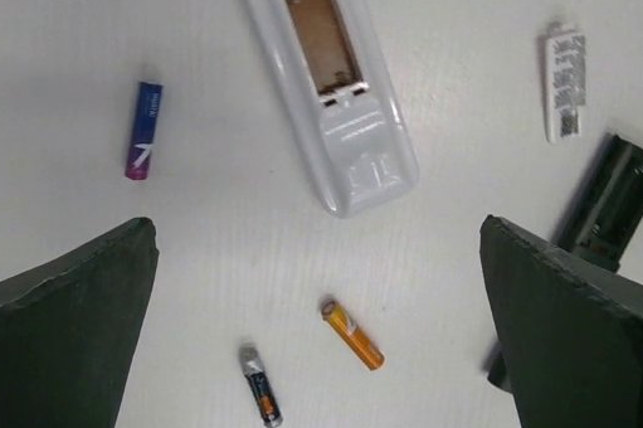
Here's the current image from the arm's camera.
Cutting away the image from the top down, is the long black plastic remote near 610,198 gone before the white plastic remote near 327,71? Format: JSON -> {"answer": "no"}
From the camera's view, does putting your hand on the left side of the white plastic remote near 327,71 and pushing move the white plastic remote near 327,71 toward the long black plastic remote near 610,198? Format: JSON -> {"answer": "yes"}
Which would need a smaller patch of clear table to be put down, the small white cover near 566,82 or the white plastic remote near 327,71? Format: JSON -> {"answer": "the small white cover"}
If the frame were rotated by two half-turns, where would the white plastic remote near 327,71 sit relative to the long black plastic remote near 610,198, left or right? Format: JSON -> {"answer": "left"}
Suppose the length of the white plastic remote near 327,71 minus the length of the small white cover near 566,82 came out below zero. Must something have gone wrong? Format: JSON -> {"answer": "yes"}
